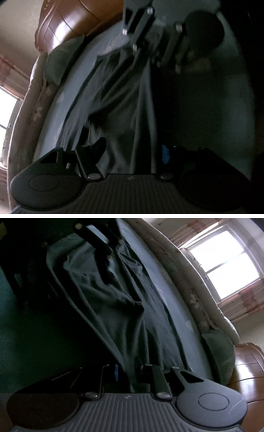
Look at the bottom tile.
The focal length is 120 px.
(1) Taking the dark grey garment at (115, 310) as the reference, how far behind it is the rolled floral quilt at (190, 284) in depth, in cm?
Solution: 61.1 cm.
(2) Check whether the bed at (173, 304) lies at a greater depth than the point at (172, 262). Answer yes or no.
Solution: No.
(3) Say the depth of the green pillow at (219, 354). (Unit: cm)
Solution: 63.0 cm.
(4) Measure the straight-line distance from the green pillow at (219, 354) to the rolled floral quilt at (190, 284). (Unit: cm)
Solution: 57.7 cm.
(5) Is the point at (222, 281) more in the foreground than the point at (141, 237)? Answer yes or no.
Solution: No.
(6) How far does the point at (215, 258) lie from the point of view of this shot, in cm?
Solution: 180.4 cm.
